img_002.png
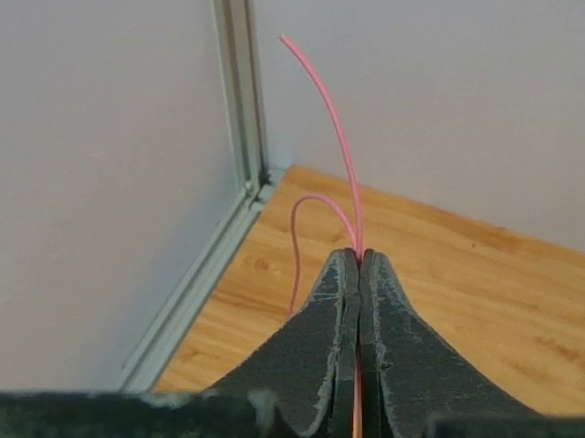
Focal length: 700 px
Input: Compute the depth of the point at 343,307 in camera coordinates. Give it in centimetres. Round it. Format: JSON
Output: {"answer_cm": 11}
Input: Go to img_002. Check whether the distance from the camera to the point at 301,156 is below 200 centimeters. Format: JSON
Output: {"answer": true}
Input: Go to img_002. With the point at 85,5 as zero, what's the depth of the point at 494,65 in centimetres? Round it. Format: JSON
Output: {"answer_cm": 11}
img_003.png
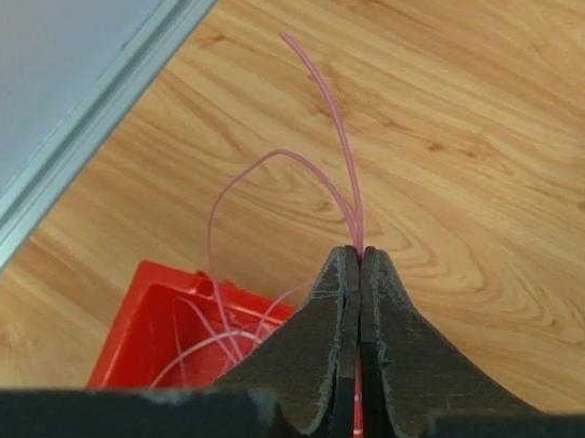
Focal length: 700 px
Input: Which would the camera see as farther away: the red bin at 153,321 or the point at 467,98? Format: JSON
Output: {"answer": "point at 467,98"}
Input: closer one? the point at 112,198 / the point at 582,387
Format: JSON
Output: {"answer": "point at 582,387"}
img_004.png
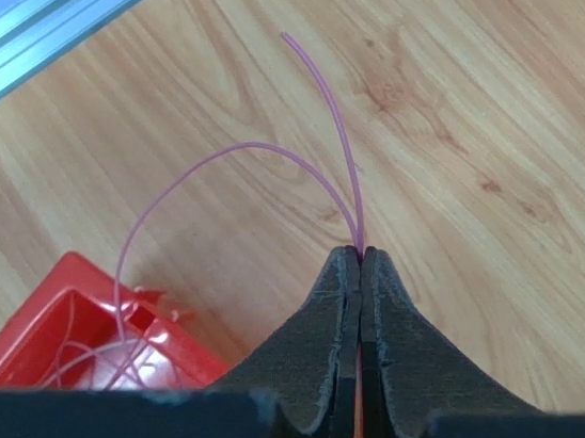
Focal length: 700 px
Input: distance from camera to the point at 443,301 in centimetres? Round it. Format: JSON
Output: {"answer_cm": 32}
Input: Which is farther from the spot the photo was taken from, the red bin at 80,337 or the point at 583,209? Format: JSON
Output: {"answer": "point at 583,209"}
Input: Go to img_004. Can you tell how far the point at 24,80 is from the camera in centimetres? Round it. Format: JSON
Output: {"answer_cm": 33}
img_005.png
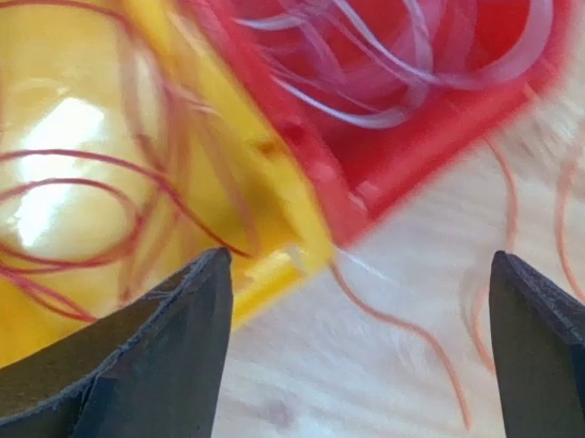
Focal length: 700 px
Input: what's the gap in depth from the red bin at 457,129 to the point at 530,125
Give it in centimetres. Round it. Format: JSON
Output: {"answer_cm": 5}
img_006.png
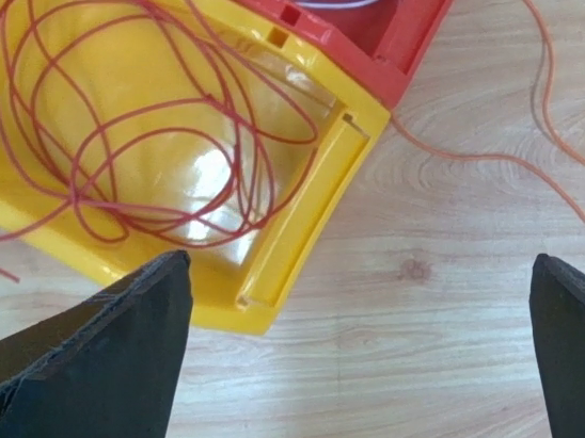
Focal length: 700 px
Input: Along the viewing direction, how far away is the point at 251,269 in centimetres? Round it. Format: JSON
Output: {"answer_cm": 31}
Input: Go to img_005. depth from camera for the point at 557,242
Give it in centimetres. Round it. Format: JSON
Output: {"answer_cm": 33}
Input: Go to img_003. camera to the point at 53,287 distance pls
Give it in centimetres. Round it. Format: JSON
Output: {"answer_cm": 42}
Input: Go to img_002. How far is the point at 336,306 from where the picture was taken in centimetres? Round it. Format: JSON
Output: {"answer_cm": 11}
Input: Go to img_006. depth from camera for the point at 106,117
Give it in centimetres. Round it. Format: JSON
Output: {"answer_cm": 35}
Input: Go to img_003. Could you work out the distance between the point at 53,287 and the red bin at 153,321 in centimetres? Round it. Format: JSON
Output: {"answer_cm": 10}
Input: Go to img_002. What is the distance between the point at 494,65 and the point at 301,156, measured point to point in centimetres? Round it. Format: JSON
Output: {"answer_cm": 29}
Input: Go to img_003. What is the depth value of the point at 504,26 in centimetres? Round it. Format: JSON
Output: {"answer_cm": 44}
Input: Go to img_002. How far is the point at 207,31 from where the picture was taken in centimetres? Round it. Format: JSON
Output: {"answer_cm": 69}
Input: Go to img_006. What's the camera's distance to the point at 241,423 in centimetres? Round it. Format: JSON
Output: {"answer_cm": 36}
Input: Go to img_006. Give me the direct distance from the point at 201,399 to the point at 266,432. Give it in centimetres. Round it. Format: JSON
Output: {"answer_cm": 4}
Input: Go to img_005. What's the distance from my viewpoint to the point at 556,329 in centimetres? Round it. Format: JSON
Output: {"answer_cm": 10}
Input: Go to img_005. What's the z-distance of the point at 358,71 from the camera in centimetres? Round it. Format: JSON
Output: {"answer_cm": 30}
